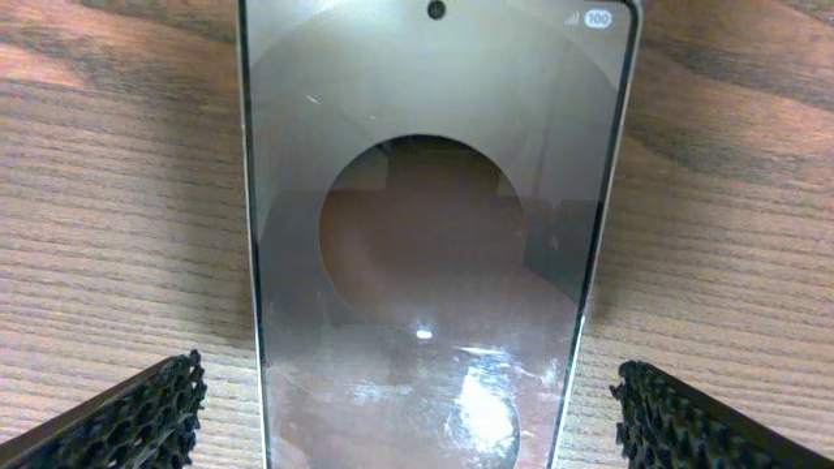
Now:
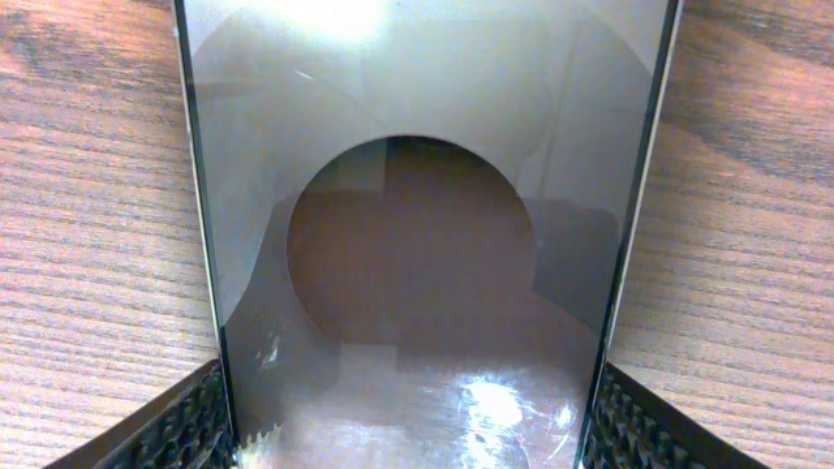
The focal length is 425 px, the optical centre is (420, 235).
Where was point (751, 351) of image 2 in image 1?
[692, 323]
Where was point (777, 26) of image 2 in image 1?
[695, 53]
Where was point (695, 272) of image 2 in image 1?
[641, 255]
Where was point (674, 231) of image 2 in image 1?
[622, 219]
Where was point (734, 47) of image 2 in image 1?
[664, 69]
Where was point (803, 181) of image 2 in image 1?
[725, 178]
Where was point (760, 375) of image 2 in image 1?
[701, 345]
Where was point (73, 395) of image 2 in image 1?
[104, 366]
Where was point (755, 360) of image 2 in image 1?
[696, 331]
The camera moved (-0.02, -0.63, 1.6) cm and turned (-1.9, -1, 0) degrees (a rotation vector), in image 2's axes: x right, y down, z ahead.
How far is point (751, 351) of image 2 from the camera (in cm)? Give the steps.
Match in image 1: (692, 323)
Lens distortion: small
With the camera's turn undone = (692, 323) rotated by (1.9, 1, 0) degrees = (701, 309)
Shift in x = 701 − 751 = -50 px
Pixels from centre = 701 − 420 = 281 px
Depth = (focal length × move right − pixels from centre × move ahead) ÷ shift = (425 × (-0.02) − 281 × 1.6) ÷ (-50) = (-8.5 − 449.6) ÷ (-50) = -458.1 ÷ (-50) = 9.2 cm
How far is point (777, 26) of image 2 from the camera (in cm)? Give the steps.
Match in image 1: (695, 53)
Lens distortion: small
With the camera's turn undone = (695, 53) rotated by (1.9, 1, 0) degrees = (710, 34)
Shift in x = 710 − 777 = -67 px
Pixels from centre = 710 − 420 = 290 px
Depth = (focal length × move right − pixels from centre × move ahead) ÷ shift = (425 × (-0.02) − 290 × 1.6) ÷ (-67) = (-8.5 − 464) ÷ (-67) = -472.5 ÷ (-67) = 7.1 cm
